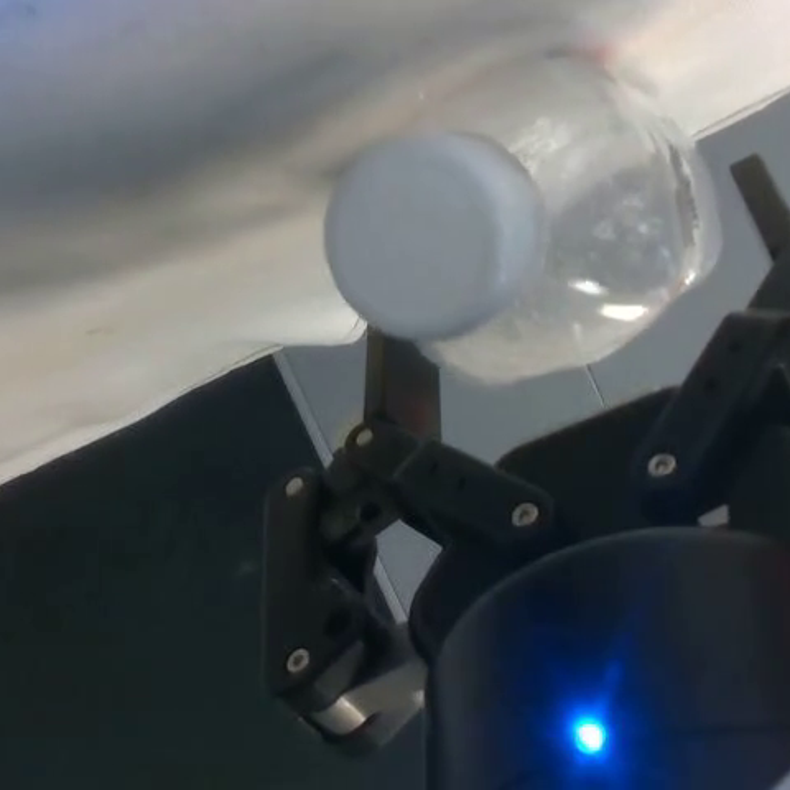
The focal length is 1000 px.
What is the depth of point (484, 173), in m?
0.15
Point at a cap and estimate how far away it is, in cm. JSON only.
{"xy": [435, 232], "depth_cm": 14.9}
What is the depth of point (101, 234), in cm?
19.2
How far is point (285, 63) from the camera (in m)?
0.14
